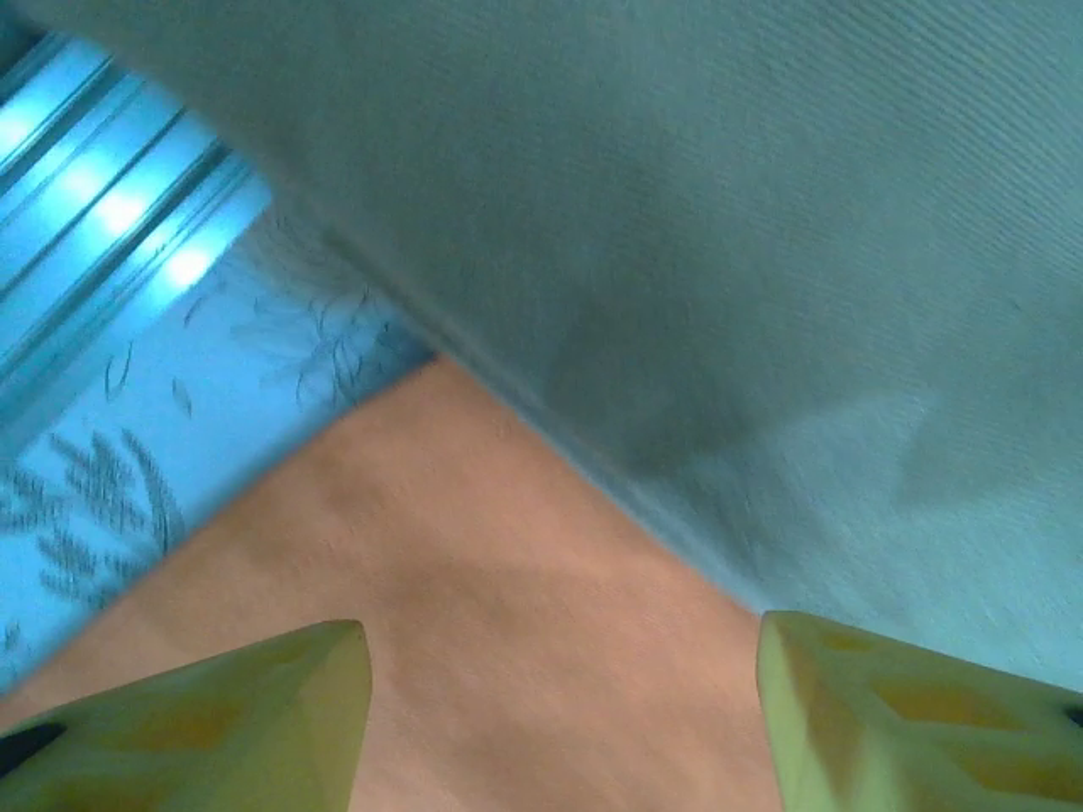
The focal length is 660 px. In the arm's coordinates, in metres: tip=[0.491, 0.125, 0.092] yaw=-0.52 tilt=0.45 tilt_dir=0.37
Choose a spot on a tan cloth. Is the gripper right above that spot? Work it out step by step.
Tan cloth: pixel (562, 669)
Where the gripper would land: (473, 518)
Error right in the picture ≈ 0.023 m
Error up in the picture ≈ -0.044 m
Picture right, in the arm's axes = (cos(yaw), sin(yaw)) = (cos(-0.52), sin(-0.52)) = (0.868, -0.497)
Picture up, in the arm's axes = (-sin(yaw), cos(yaw)) = (0.497, 0.868)
Move = error right × picture right + error up × picture up = 0.023 × (0.868, -0.497) + (-0.044) × (0.497, 0.868) = (-0.002, -0.050) m
Goal = tip + move = (0.491, 0.125) + (-0.002, -0.050) = (0.489, 0.075) m
Distance to move = √((-0.002)² + (-0.050)²) = 0.050 m
Lined up (within 0.02 m)? 0.050 ≥ 0.02, so no
